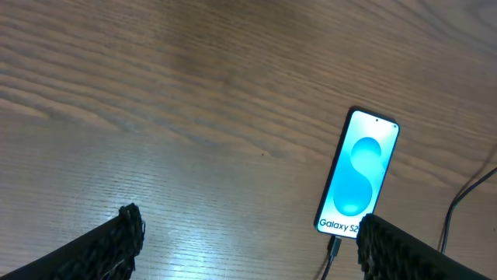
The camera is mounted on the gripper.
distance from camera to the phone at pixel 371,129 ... 31.0cm
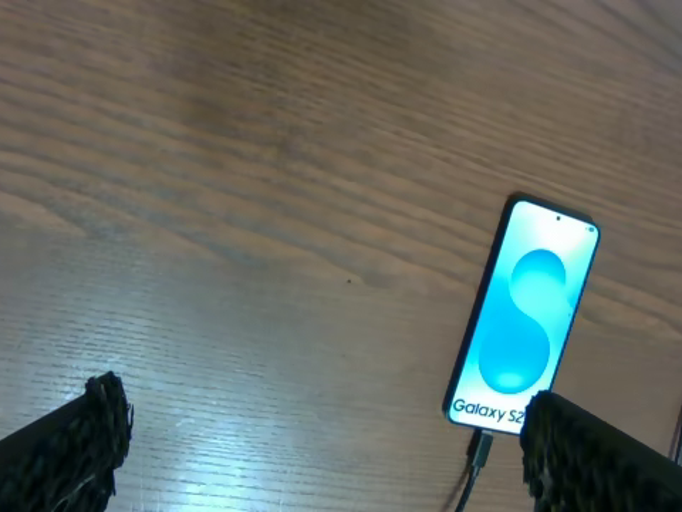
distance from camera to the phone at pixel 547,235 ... 31.0cm
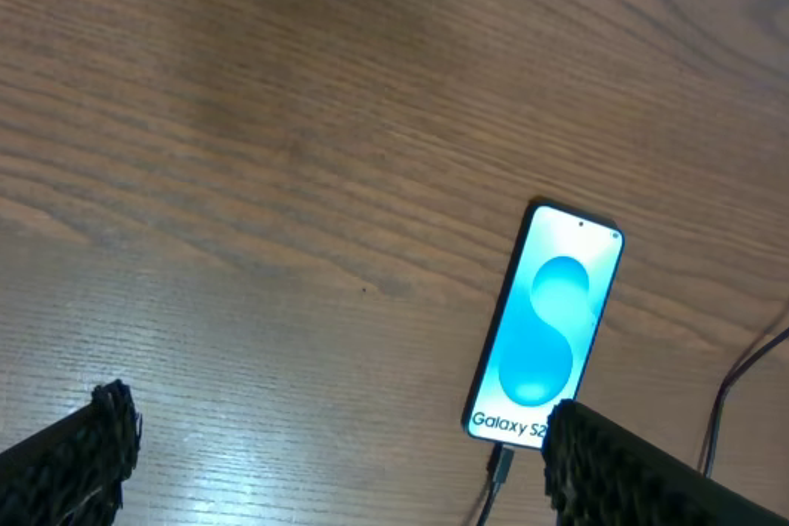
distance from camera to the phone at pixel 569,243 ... 31.1cm
